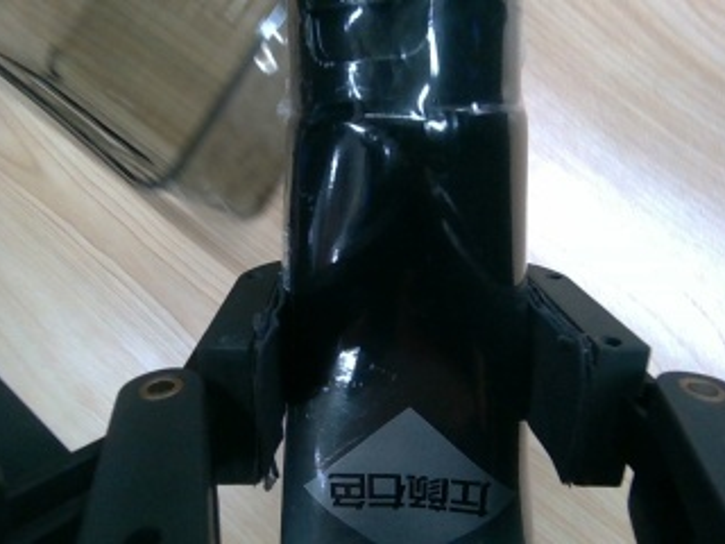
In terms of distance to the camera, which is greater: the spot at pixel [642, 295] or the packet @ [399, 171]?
spot at pixel [642, 295]
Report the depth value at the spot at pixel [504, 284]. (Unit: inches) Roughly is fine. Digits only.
3
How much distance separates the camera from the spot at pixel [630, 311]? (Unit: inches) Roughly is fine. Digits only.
8
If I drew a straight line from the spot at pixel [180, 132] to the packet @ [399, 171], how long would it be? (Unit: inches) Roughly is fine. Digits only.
8
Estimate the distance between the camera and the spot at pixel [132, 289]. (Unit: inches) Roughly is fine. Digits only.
10
